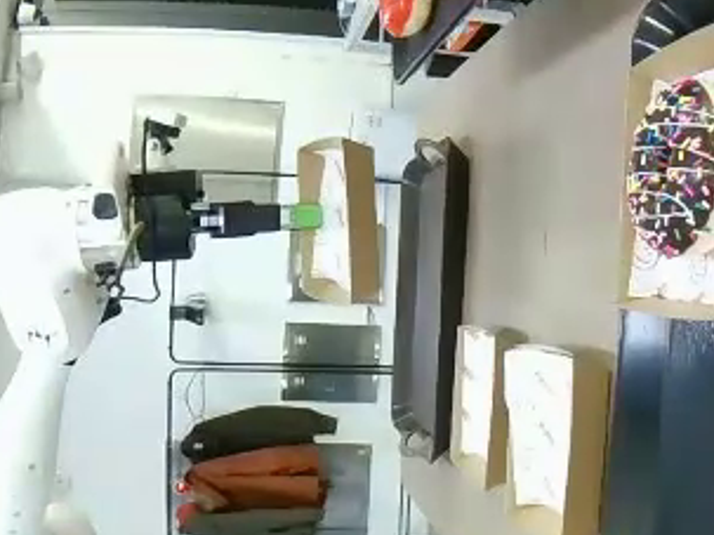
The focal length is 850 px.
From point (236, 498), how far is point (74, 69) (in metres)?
2.42

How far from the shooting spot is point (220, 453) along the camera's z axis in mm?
4265

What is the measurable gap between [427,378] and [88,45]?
12.621ft

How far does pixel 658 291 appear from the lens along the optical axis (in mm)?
455

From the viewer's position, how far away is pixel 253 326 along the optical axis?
173.89 inches

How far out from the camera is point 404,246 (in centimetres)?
129.7

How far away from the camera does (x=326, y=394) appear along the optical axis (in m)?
4.49

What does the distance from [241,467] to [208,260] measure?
1.08 metres

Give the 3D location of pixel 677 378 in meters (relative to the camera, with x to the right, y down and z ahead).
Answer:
(0.184, 0.061, 0.464)

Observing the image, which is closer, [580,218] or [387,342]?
[580,218]

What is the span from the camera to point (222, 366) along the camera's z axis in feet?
14.41

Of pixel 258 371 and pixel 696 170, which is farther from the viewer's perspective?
pixel 258 371

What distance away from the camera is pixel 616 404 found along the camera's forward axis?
494 mm

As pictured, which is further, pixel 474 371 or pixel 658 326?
pixel 474 371

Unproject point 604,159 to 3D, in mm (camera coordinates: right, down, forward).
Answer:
(178, -82, 603)

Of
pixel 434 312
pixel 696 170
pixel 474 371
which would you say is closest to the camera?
pixel 696 170

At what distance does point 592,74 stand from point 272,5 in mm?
4134

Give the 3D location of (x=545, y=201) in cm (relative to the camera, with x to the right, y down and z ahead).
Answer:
(16.1, -5.9, 72.6)

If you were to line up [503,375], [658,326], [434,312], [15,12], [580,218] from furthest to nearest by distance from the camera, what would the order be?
[15,12]
[434,312]
[503,375]
[580,218]
[658,326]

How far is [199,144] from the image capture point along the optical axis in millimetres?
4406

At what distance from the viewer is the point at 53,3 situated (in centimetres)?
437.7

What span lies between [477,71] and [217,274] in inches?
139.61

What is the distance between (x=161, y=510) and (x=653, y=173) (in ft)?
14.09
